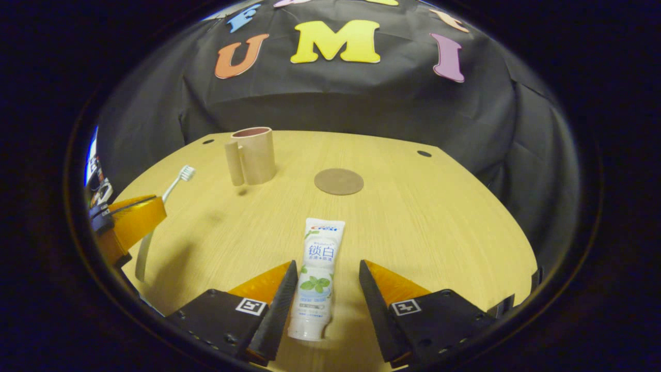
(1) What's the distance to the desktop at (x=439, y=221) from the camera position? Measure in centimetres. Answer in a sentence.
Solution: Looking through the camera, the desktop at (x=439, y=221) is about 22.8 centimetres away.
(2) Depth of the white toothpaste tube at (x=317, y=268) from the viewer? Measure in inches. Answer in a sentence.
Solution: The white toothpaste tube at (x=317, y=268) is at a depth of 5.6 inches.
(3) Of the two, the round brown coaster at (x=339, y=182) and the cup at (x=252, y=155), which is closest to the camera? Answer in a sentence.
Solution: Of the round brown coaster at (x=339, y=182) and the cup at (x=252, y=155), nearest the camera position is the cup.
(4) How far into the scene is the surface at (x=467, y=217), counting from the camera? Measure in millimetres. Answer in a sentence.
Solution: From the lens, the surface at (x=467, y=217) is about 234 millimetres away.
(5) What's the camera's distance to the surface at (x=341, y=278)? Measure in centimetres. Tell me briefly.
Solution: The surface at (x=341, y=278) sits 15.2 centimetres from the camera.
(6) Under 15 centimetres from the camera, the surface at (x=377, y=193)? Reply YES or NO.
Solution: NO
